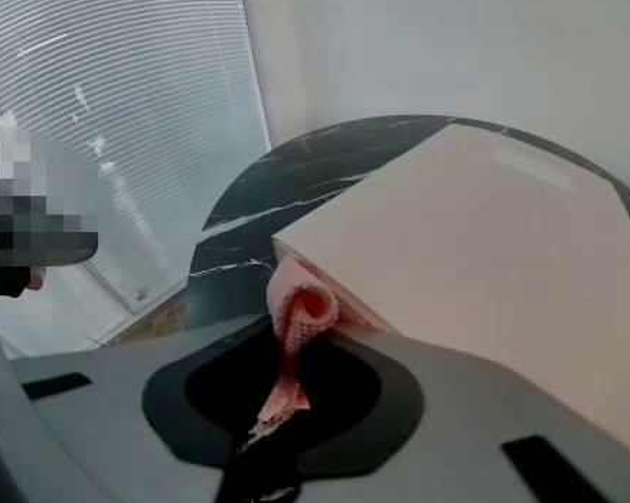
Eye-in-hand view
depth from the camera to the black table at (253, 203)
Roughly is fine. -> From the lens, the black table at (253, 203) is about 27 cm away.
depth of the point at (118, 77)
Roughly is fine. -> From the lens, the point at (118, 77) is about 45 cm away.
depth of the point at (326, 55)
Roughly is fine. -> From the lens, the point at (326, 55) is about 80 cm away.
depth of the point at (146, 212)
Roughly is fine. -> From the lens, the point at (146, 212) is about 79 cm away.
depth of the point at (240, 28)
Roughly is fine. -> From the lens, the point at (240, 28) is about 63 cm away.
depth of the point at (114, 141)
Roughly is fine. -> From the lens, the point at (114, 141) is about 56 cm away.
